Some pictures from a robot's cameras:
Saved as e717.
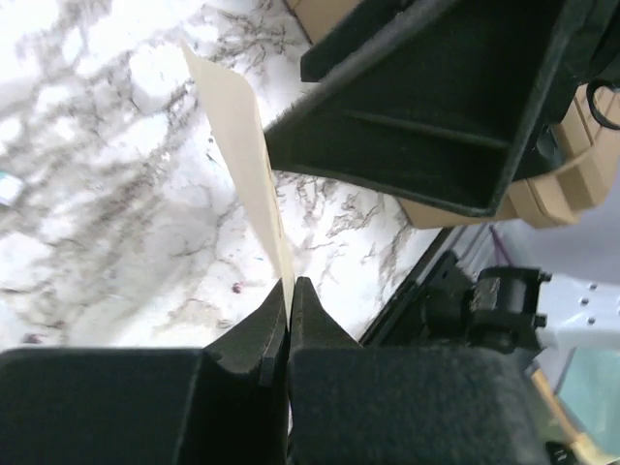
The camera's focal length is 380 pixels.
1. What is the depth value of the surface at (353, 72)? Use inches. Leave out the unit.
4.3
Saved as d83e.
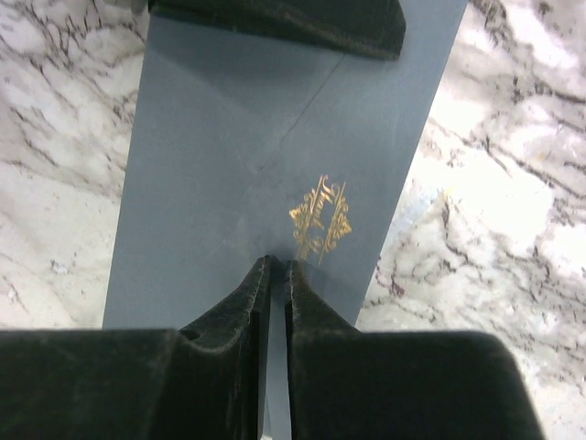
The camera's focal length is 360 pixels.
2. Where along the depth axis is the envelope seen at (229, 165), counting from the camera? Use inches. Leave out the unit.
5.7
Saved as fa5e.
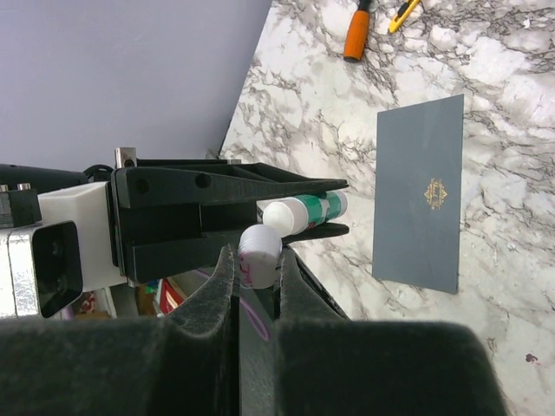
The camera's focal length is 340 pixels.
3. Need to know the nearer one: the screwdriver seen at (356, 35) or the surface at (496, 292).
surface at (496, 292)
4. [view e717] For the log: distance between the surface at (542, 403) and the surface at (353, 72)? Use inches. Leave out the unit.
27.6
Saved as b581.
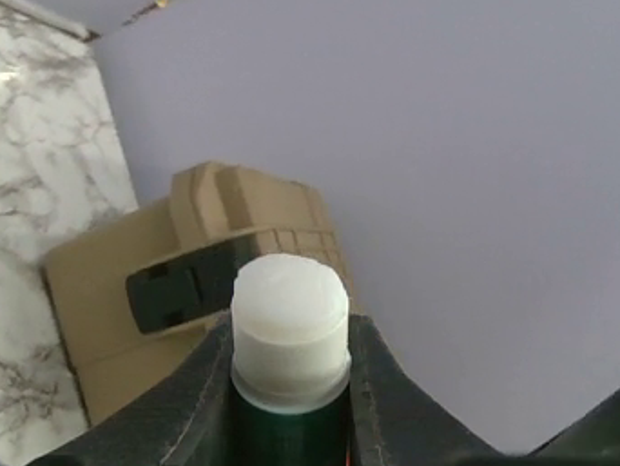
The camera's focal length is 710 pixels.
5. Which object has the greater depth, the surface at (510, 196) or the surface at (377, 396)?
surface at (510, 196)
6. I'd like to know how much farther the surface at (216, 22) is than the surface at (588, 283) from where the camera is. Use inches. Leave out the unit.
5.7
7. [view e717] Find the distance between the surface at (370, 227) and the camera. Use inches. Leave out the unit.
18.2
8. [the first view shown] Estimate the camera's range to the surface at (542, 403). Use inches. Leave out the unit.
24.2
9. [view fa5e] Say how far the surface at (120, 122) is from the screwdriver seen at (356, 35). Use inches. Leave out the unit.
19.2
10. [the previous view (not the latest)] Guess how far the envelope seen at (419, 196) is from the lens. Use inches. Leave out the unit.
16.1
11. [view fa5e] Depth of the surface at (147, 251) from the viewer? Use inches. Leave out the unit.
7.1
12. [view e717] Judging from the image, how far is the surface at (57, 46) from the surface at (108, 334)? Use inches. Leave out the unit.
8.7
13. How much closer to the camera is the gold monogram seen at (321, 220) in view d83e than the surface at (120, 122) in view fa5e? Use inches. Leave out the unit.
21.2
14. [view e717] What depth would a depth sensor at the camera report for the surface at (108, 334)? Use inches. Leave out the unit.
11.0
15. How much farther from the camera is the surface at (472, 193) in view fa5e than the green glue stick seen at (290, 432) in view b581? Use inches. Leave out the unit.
9.8
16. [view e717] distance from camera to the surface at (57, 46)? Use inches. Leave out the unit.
11.2
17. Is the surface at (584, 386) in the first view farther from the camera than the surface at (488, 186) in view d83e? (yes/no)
yes
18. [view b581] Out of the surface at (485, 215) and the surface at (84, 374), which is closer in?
surface at (84, 374)
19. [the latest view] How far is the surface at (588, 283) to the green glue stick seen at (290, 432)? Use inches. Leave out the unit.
26.8
